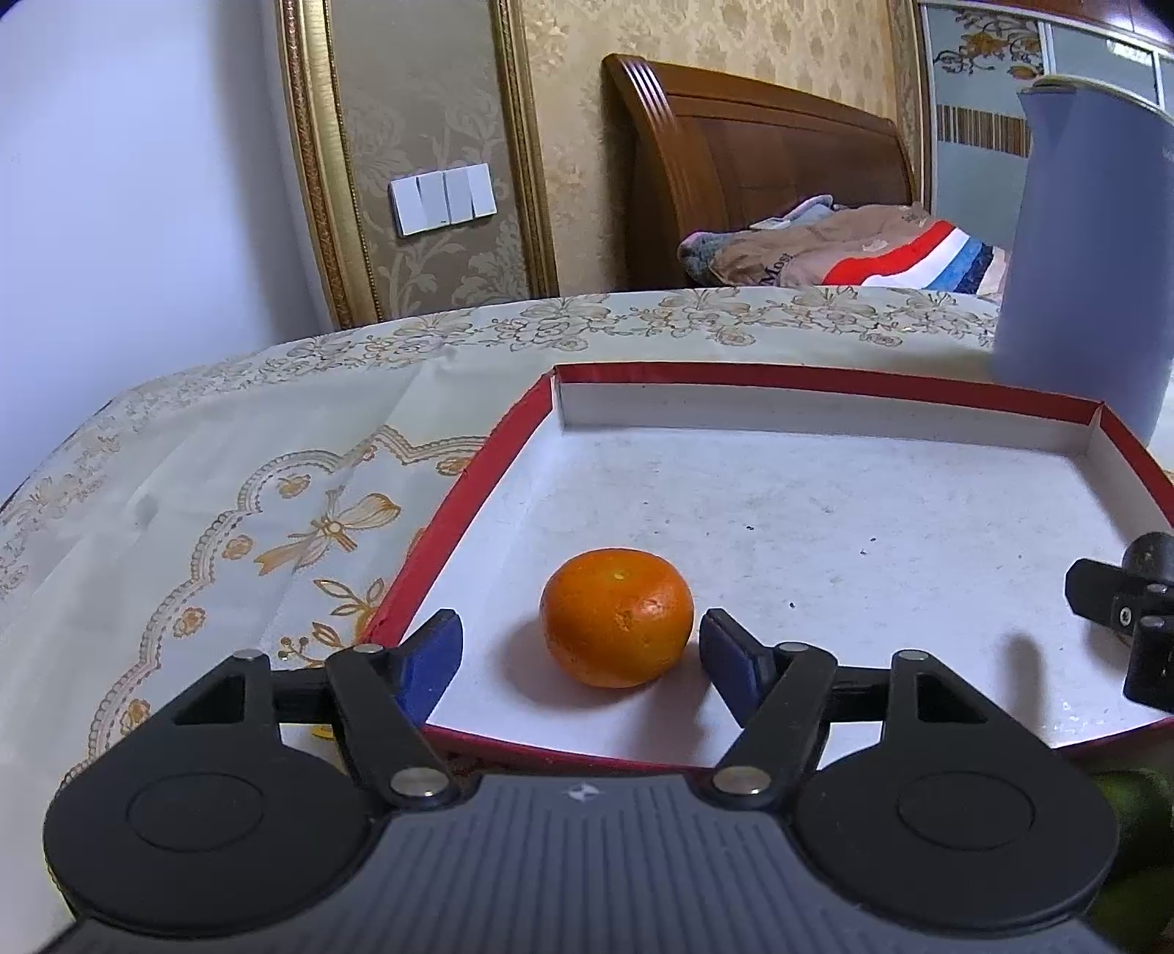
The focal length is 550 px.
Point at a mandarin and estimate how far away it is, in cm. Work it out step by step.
Pixel: (617, 610)
Edges: (540, 618), (693, 618)
Span in the image = 693 - 540 = 153 px
Actual span ≈ 4.4 cm
Distance = focal length × actual span / span in the image = 550 × 4.4 / 153 = 15.8 cm
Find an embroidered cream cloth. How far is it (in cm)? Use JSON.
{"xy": [246, 501], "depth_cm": 26.8}
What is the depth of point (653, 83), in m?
0.891
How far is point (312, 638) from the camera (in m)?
0.183
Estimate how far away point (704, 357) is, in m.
0.355
